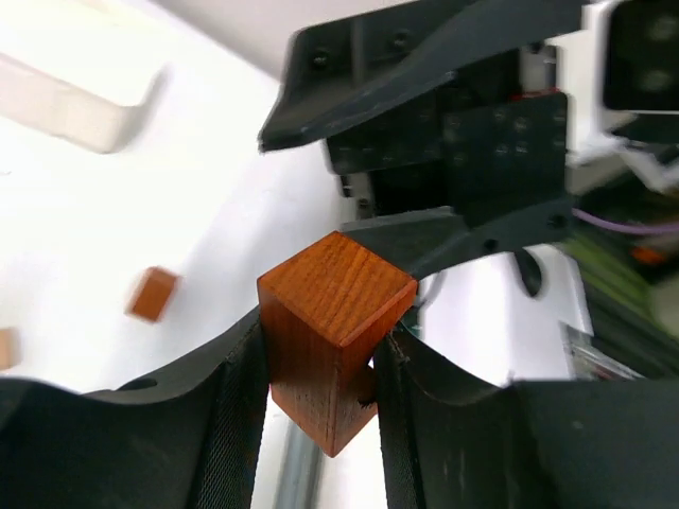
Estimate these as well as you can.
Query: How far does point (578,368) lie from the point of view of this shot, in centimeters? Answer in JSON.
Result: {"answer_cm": 80.4}
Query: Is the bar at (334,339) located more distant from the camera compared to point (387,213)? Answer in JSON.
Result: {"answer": false}
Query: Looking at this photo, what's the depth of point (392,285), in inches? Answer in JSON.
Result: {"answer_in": 3.9}
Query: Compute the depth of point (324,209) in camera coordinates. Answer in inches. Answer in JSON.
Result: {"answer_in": 24.4}
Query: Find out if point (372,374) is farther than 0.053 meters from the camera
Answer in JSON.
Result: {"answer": true}
